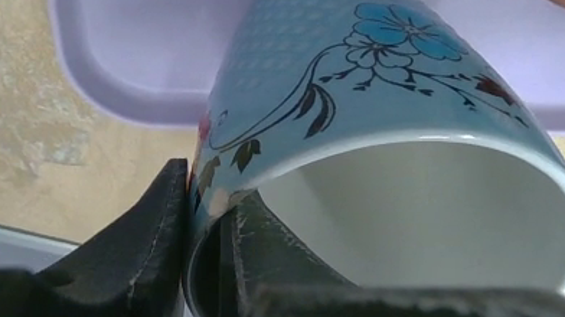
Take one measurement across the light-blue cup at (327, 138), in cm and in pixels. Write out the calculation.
Actual span ≈ 6.7 cm
Edge pixels: (198, 153), (530, 115)
Span in the image = √((530 − 198)² + (153 − 115)²) = 334 px
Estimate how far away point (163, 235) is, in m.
0.093
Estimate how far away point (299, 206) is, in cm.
16.1
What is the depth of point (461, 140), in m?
0.094
